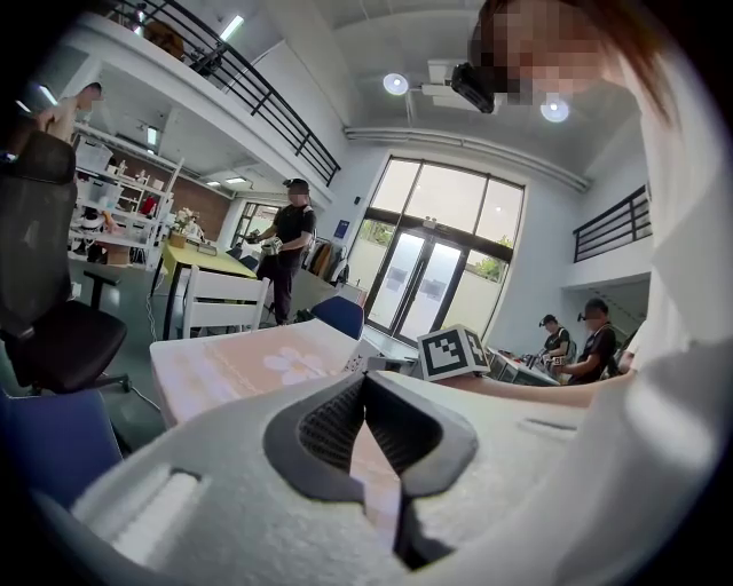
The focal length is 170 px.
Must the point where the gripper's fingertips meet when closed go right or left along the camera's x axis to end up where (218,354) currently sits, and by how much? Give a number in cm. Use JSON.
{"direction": "left", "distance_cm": 36.9}

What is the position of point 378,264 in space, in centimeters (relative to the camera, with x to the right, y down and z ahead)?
(30.8, -57.0, 407.9)

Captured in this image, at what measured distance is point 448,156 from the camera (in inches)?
130.89

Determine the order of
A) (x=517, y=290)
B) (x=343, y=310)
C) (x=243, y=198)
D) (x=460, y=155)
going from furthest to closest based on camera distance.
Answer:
(x=243, y=198) → (x=460, y=155) → (x=517, y=290) → (x=343, y=310)

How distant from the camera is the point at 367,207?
4208 millimetres

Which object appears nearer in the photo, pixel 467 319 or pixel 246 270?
pixel 246 270

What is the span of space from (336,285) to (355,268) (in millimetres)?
743

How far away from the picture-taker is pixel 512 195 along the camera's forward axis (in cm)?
301.9

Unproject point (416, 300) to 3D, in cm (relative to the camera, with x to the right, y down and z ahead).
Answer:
(111.2, 25.5, 370.4)

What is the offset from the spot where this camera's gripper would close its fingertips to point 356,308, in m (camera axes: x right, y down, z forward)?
(-0.076, 0.099, 1.218)

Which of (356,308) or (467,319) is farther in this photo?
(467,319)

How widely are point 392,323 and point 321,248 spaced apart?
2.316m

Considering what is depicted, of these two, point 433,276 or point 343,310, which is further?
point 433,276

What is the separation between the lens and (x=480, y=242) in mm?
3241

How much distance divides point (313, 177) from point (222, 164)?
2.641m

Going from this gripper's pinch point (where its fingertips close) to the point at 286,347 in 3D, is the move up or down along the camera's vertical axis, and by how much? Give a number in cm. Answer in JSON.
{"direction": "down", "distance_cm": 13.7}

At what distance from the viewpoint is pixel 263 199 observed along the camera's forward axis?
5.397 metres

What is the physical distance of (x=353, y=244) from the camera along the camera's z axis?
4339 millimetres

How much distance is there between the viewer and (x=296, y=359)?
1.557 ft

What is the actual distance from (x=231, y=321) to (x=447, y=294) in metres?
3.643

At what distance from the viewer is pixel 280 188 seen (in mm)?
4194

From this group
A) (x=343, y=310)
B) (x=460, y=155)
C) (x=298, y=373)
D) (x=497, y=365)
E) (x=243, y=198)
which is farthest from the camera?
(x=243, y=198)

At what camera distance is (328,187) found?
4394 mm

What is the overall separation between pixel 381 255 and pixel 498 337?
306.1cm

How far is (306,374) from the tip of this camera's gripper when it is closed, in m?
0.405

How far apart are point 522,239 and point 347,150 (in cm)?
512.9

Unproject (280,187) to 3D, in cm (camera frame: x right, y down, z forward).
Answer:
(-234.5, -279.9, 407.7)
